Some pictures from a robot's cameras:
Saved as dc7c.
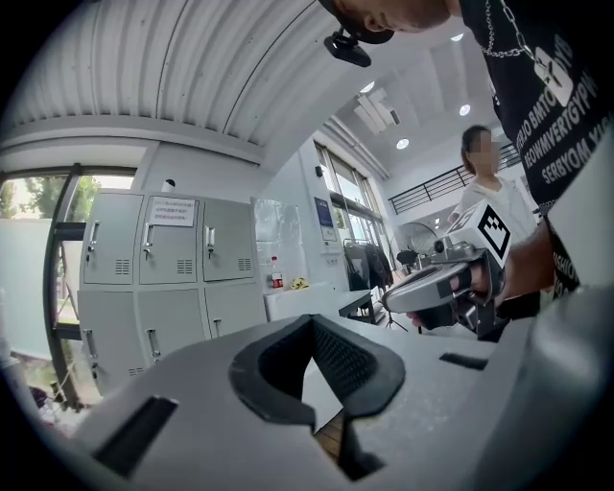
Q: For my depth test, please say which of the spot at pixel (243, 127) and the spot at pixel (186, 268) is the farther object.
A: spot at pixel (243, 127)
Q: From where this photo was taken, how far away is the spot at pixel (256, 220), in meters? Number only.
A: 0.95
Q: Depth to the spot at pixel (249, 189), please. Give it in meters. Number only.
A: 1.43
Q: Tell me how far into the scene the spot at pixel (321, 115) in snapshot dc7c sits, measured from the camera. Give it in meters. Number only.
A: 1.09
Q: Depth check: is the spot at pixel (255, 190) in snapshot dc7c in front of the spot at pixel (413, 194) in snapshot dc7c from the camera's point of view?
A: yes
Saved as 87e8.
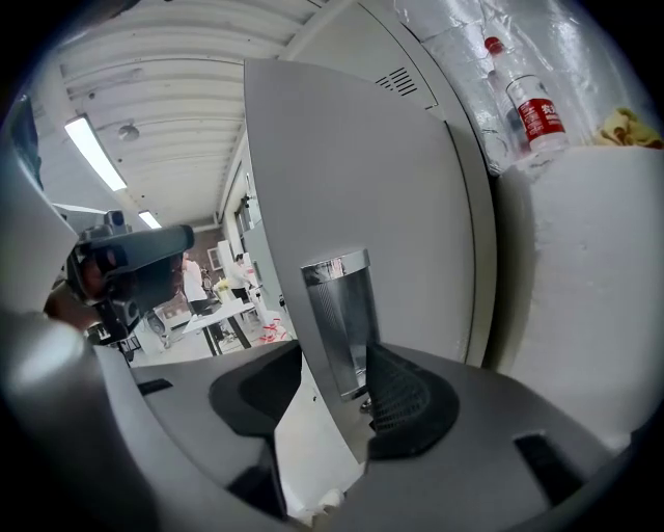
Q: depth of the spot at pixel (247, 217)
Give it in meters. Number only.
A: 3.23
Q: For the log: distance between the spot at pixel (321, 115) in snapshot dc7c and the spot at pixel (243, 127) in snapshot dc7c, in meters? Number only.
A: 0.85
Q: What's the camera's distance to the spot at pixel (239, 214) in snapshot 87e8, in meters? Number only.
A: 3.74
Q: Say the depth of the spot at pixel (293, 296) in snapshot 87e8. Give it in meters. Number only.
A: 0.09
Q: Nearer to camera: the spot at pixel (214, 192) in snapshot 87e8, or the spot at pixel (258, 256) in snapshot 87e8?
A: spot at pixel (258, 256) in snapshot 87e8
